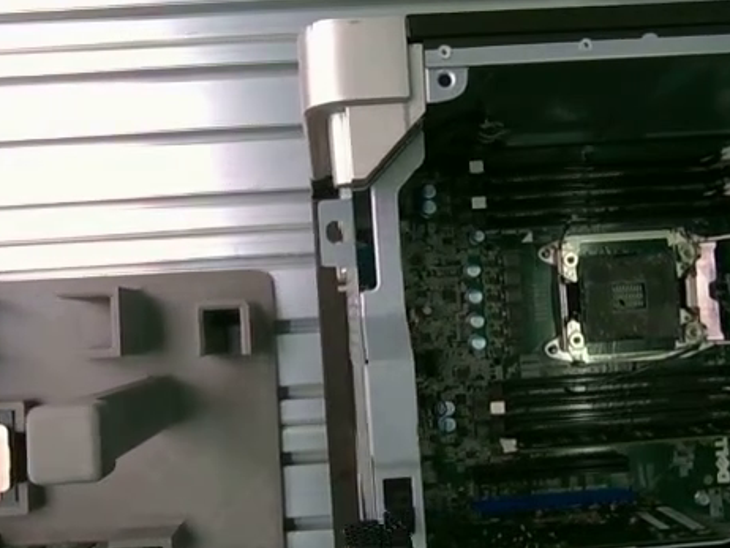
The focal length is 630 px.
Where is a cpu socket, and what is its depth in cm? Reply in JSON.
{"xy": [621, 305], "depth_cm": 36.4}
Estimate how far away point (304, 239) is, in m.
0.384
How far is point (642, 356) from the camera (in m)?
0.364
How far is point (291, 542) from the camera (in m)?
0.376
